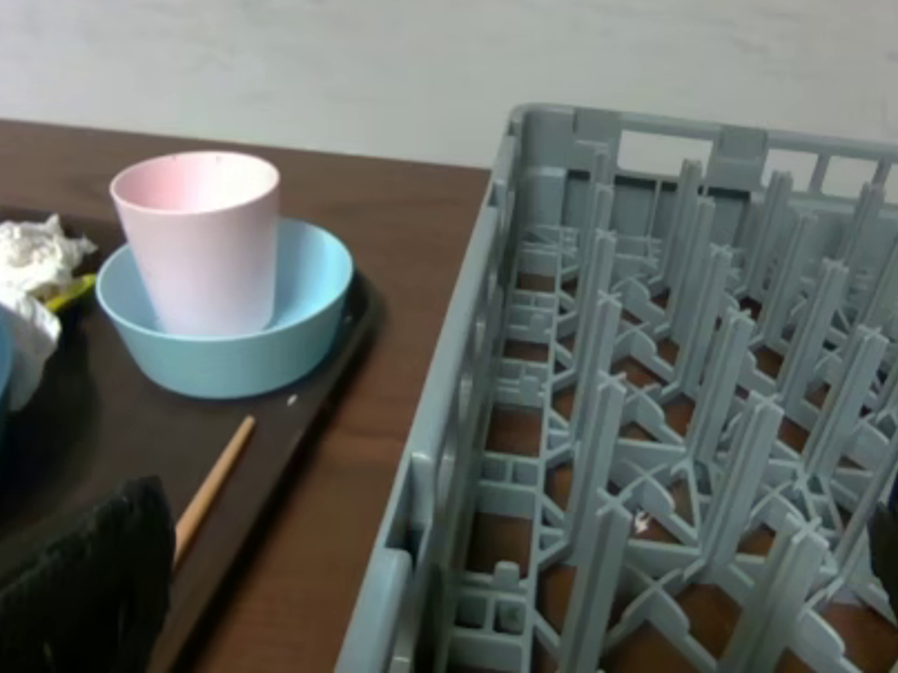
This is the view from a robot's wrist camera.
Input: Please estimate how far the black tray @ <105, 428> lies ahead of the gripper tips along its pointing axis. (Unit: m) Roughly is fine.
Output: 0.19 metres along the approach axis.
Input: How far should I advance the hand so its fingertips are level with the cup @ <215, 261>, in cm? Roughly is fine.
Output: About 23 centimetres, forward only.
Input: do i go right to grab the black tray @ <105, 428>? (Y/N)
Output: N.
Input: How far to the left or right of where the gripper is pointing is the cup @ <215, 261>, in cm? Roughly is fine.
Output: Estimate: 14 centimetres left.
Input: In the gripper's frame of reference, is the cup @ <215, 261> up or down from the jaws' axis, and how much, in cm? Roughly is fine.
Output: The gripper's vertical error to the cup @ <215, 261>, expressed in its own frame, is 6 centimetres down.
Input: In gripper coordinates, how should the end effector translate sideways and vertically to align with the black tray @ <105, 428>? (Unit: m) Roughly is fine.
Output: It's 0.18 metres left and 0.12 metres down in the gripper's frame.
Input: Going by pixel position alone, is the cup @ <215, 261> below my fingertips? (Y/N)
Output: N.
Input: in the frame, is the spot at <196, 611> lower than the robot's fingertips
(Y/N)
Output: Y.
